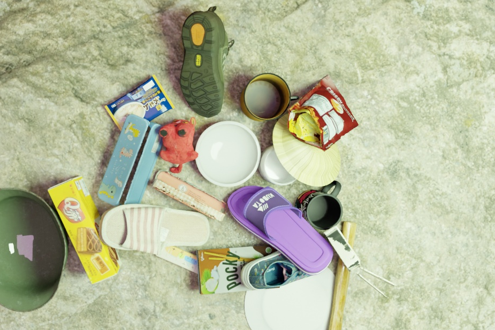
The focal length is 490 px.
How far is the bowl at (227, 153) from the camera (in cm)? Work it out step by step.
Edge pixels: (227, 120), (227, 187)
True size across the line of sight ≈ 15.4 cm
Size in pixels = 187 - 120 = 67 px
Depth = focal length × true size / size in pixels = 490 × 15.4 / 67 = 112.6 cm
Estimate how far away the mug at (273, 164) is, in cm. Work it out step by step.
Edge pixels: (265, 148), (289, 184)
True size across the line of sight ≈ 9.9 cm
Size in pixels = √((289 - 265)² + (184 - 148)²) = 43 px
Depth = focal length × true size / size in pixels = 490 × 9.9 / 43 = 112.8 cm
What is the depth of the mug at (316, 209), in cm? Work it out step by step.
Edge pixels: (295, 204), (341, 188)
True size across the line of sight ≈ 11.2 cm
Size in pixels = √((341 - 295)² + (204 - 188)²) = 49 px
Depth = focal length × true size / size in pixels = 490 × 11.2 / 49 = 112.0 cm
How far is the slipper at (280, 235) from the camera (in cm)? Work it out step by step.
Edge pixels: (233, 191), (329, 264)
True size across the line of sight ≈ 26.2 cm
Size in pixels = √((329 - 233)² + (264 - 191)²) = 121 px
Depth = focal length × true size / size in pixels = 490 × 26.2 / 121 = 106.1 cm
